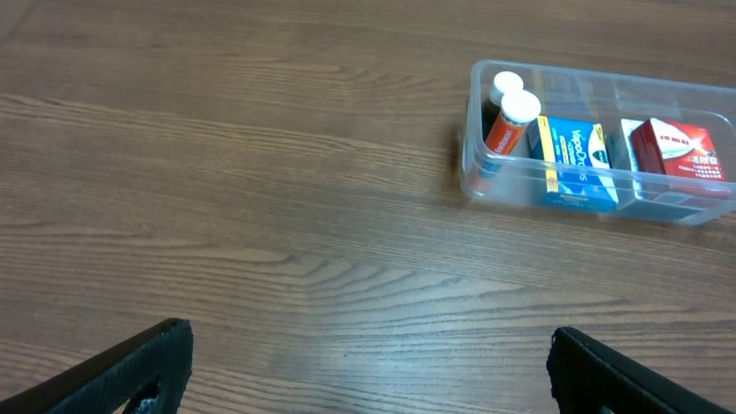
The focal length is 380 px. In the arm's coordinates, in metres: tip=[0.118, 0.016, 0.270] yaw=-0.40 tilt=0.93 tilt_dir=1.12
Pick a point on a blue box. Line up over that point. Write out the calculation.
Blue box: pixel (566, 139)
Spot straight below the gripper: (345, 381)
Error right in the picture ≈ 0.252 m
Error up in the picture ≈ 0.261 m
Picture right, in the arm's axes = (cos(yaw), sin(yaw)) = (cos(-0.40), sin(-0.40)) = (0.921, -0.389)
Picture up, in the arm's axes = (-sin(yaw), cos(yaw)) = (0.389, 0.921)
Move = error right × picture right + error up × picture up = 0.252 × (0.921, -0.389) + 0.261 × (0.389, 0.921) = (0.334, 0.142) m
Target = tip + move = (0.118, 0.016) + (0.334, 0.142) = (0.452, 0.158) m
Length of the move = √(0.334² + 0.142²) = 0.363 m
Lined up before moving (within 0.02 m)? 0.363 ≥ 0.02, so no
